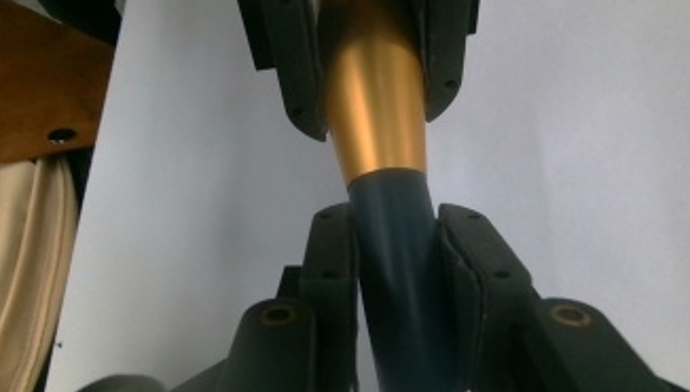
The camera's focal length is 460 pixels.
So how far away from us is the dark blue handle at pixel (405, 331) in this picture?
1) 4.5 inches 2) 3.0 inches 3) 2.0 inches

2) 3.0 inches

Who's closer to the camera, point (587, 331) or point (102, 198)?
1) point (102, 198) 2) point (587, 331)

2) point (587, 331)

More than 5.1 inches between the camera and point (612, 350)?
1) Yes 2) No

2) No

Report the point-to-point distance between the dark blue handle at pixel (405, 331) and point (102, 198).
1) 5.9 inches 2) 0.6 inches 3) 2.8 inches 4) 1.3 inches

1) 5.9 inches

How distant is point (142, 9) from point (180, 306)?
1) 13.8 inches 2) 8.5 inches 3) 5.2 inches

3) 5.2 inches

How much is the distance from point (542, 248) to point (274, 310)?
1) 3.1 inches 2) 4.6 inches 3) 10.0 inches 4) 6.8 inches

2) 4.6 inches

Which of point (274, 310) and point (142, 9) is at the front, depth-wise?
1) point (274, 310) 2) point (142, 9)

1) point (274, 310)

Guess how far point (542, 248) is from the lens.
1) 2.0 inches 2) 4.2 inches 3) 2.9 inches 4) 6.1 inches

4) 6.1 inches

